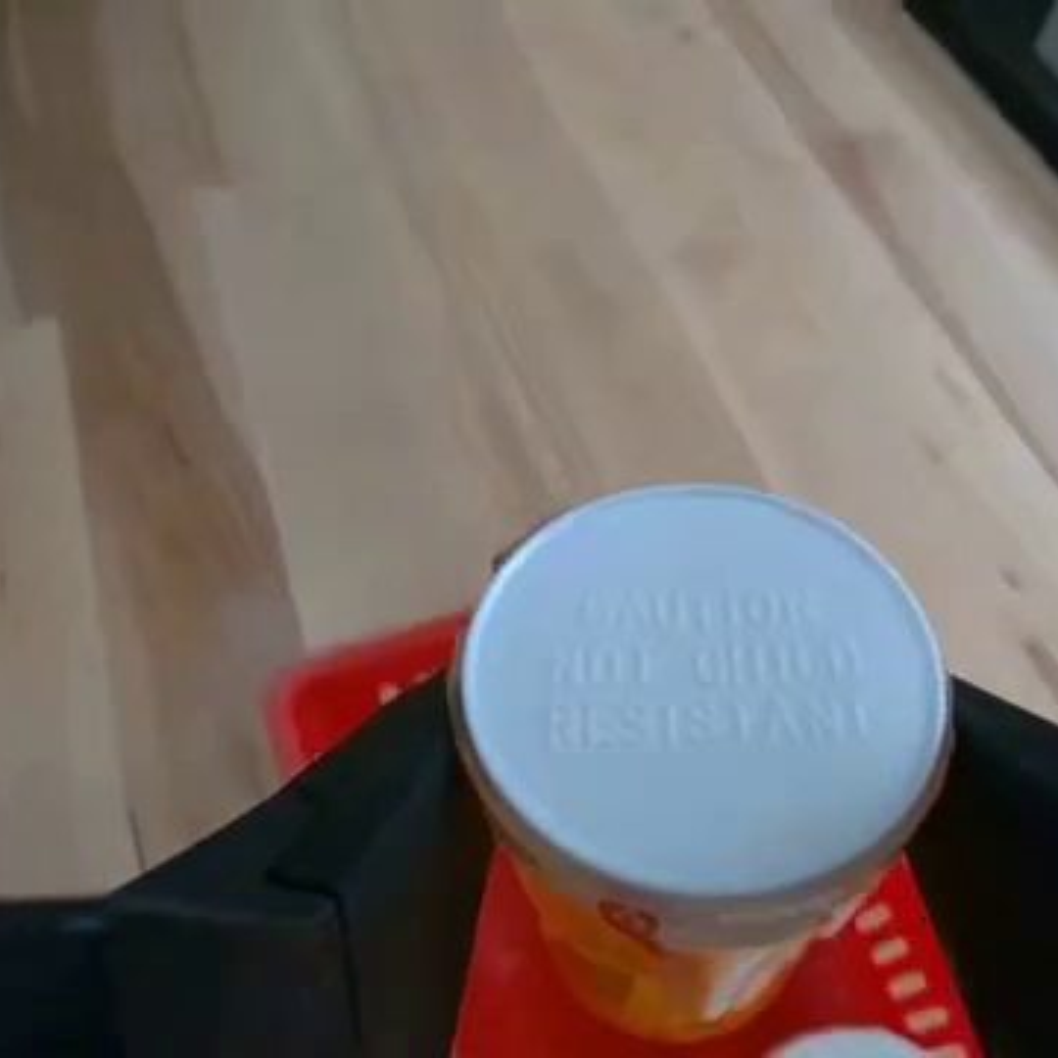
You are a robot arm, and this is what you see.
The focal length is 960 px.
If the robot picked up the pill bottle at <703, 686>, it would carry it to the slotted red basket at <365, 671> by moving it to the left in the frame.
Distance to the camera of the pill bottle at <703, 686>, compared with the slotted red basket at <365, 671>: closer.
